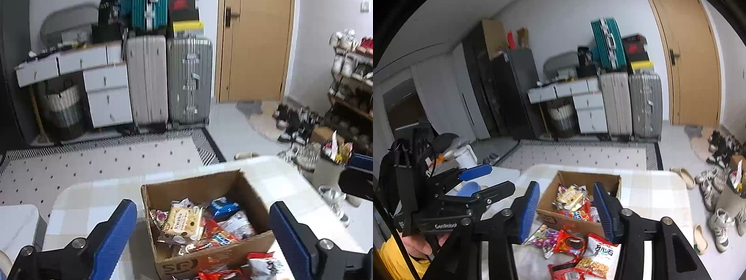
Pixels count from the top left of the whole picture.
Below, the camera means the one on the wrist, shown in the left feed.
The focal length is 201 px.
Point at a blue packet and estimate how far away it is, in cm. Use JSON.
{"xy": [224, 205], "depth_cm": 42.4}
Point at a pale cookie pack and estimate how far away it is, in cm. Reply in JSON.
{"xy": [180, 220], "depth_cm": 35.2}
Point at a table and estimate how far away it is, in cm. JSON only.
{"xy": [85, 208], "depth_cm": 41.9}
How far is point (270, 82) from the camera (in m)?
2.472
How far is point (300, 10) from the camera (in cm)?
198.1
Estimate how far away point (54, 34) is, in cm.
118.2
